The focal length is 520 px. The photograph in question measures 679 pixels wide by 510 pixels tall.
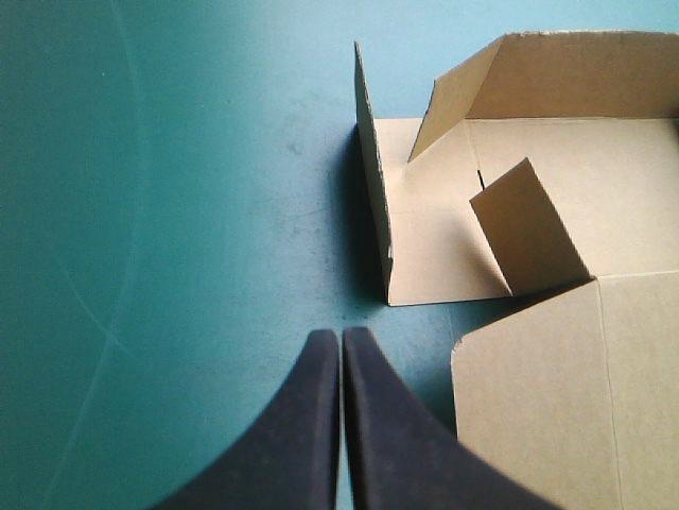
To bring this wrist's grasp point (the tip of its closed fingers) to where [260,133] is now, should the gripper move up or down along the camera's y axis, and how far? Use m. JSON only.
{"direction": "up", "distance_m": 0.115}

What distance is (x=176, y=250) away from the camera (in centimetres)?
40.2

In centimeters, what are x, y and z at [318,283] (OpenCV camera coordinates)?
(-1.3, 4.3, 41.1)

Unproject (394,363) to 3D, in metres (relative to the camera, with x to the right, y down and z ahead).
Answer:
(0.044, 0.102, 0.396)

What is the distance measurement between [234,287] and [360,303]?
97 millimetres

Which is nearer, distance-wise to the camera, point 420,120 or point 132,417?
point 132,417

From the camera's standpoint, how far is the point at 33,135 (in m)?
0.422

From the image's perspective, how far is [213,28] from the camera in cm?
49.5

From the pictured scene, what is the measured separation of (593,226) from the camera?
468 mm

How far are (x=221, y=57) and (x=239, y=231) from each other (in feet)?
0.569

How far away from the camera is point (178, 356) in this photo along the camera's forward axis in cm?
37.1

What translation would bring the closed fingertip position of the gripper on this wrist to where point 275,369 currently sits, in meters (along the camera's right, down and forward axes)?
(-0.045, 0.070, 0.260)

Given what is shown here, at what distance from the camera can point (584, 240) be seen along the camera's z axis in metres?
0.460

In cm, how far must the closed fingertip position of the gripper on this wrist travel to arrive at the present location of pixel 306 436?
4.5

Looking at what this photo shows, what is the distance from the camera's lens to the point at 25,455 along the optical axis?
0.331 m

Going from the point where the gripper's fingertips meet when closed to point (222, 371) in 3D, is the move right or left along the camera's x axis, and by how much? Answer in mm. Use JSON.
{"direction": "left", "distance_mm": 82}

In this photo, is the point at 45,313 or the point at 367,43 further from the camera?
the point at 367,43

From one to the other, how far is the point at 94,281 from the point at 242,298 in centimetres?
10.6

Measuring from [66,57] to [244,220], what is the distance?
0.704 ft

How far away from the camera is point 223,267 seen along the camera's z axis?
403 mm

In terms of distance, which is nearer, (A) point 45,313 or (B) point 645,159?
(A) point 45,313

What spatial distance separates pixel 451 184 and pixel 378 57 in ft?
0.482

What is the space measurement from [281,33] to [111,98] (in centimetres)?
16.8

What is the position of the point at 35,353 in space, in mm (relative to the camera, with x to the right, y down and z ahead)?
(-202, 84, 356)

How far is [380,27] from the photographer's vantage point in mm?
528
